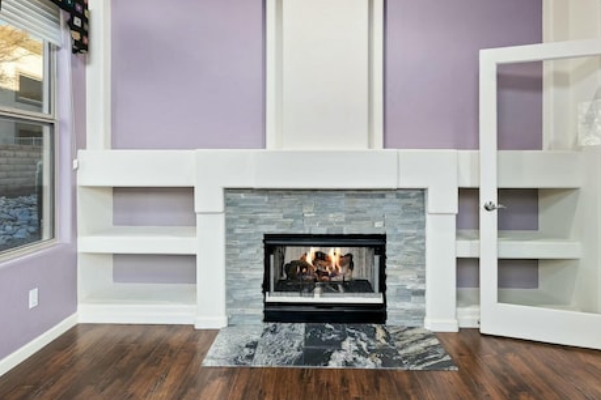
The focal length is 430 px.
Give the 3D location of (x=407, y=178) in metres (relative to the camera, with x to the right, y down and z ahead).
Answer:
(0.76, -0.15, 2.99)

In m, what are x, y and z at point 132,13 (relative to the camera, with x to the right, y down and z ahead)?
(-1.35, -1.51, 3.47)

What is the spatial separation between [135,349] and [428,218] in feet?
6.95

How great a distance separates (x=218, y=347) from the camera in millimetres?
2848

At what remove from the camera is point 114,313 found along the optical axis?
3327mm

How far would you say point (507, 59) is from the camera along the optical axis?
2.85 metres

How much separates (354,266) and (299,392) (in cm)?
123

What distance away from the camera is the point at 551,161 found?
2950mm

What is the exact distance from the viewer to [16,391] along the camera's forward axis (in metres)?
2.37

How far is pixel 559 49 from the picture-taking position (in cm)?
267

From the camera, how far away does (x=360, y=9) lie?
10.1 feet

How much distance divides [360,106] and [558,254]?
1.74 meters

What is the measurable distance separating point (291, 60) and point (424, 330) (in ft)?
7.10

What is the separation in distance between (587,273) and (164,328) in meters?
2.97

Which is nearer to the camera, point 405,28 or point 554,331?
point 554,331

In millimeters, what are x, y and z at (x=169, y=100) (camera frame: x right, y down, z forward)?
(-1051, -813, 3501)

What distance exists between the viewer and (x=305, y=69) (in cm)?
312

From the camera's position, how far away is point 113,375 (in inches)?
98.9

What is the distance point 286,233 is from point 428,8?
211 cm

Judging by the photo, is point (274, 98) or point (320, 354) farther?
point (274, 98)

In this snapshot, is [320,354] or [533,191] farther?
[533,191]
